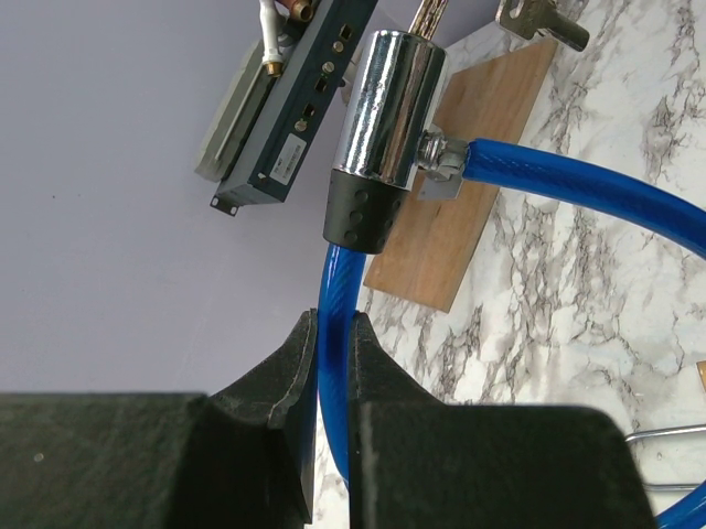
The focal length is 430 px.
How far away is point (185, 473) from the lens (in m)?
0.037

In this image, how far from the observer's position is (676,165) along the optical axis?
430 millimetres

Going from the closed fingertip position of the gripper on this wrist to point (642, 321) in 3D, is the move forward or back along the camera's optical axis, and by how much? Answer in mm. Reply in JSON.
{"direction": "forward", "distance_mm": 250}

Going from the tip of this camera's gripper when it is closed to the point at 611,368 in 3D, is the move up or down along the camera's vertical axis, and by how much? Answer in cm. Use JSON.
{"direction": "down", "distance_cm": 7.5}

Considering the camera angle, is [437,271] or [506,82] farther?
[506,82]

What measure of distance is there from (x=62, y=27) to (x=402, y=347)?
662mm

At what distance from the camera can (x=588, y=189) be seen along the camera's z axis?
0.123 metres

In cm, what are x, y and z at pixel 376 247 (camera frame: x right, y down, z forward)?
(0.6, -0.7, 12.9)

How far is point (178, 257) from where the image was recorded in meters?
0.685

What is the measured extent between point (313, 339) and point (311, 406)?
1.8cm

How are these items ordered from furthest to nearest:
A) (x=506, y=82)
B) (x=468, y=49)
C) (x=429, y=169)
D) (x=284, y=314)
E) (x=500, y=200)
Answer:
(x=468, y=49), (x=284, y=314), (x=506, y=82), (x=500, y=200), (x=429, y=169)

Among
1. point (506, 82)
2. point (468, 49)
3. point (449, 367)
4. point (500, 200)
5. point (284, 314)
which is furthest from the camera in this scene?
point (468, 49)

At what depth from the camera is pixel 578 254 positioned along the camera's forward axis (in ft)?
1.572

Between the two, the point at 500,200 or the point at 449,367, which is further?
the point at 500,200

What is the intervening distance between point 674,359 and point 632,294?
0.072 meters

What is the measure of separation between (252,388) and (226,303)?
2.215 ft

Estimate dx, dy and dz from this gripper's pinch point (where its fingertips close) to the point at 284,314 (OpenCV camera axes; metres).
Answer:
(-0.124, 0.062, 0.633)

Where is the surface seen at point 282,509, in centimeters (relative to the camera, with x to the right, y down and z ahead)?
(-1.2, 4.0, 7.2)

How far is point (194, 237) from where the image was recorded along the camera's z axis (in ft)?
2.285

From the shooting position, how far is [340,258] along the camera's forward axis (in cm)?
13.0

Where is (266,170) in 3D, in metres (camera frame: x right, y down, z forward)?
(-0.090, -0.100, 0.434)

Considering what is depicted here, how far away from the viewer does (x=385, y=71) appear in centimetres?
11.3

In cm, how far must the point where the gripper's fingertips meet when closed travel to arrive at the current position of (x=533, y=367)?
38.8

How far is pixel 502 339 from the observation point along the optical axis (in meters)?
0.515

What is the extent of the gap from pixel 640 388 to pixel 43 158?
0.762m

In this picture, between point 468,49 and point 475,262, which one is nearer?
point 475,262

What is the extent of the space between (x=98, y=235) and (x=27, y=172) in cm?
11.8
